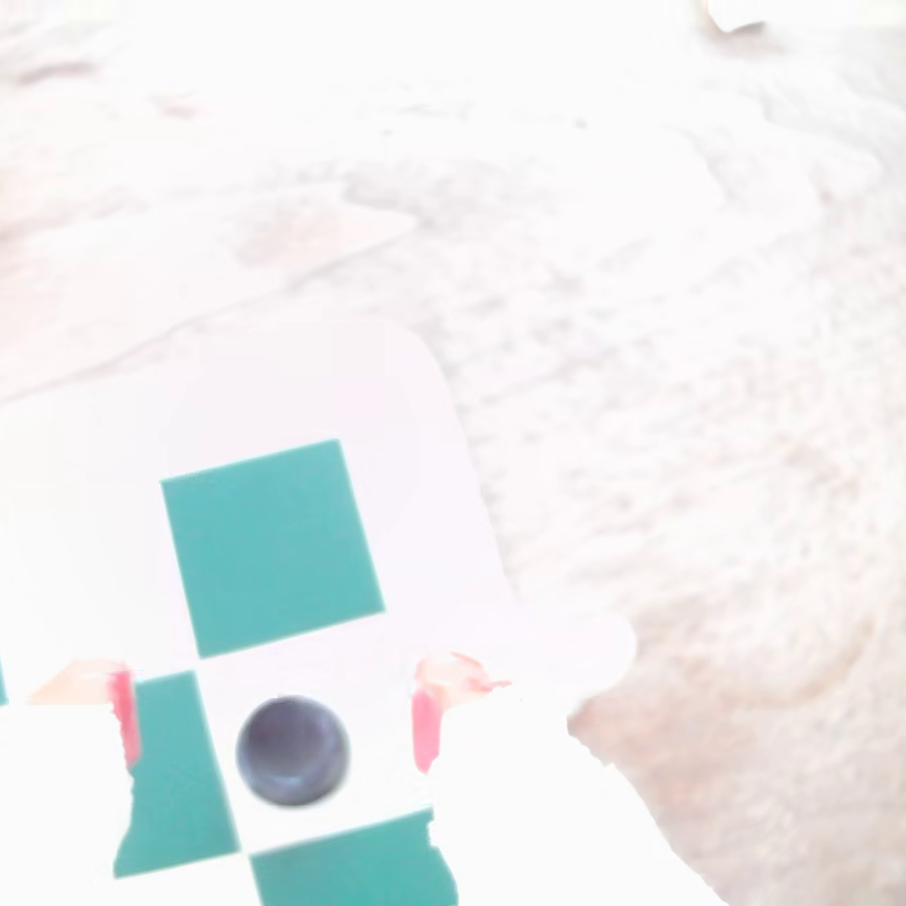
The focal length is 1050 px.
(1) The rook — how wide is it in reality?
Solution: ~0.020 m
